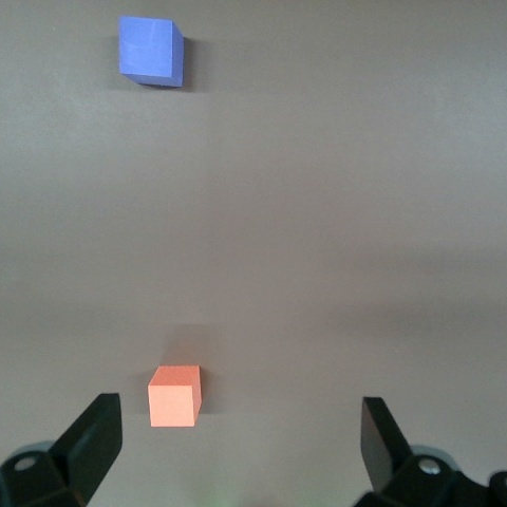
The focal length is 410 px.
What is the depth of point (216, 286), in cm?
58.2
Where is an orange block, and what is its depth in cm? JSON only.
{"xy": [174, 390], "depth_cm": 55.4}
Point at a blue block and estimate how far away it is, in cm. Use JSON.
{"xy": [150, 42], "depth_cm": 45.6}
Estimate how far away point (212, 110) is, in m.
0.53
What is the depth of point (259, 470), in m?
0.65
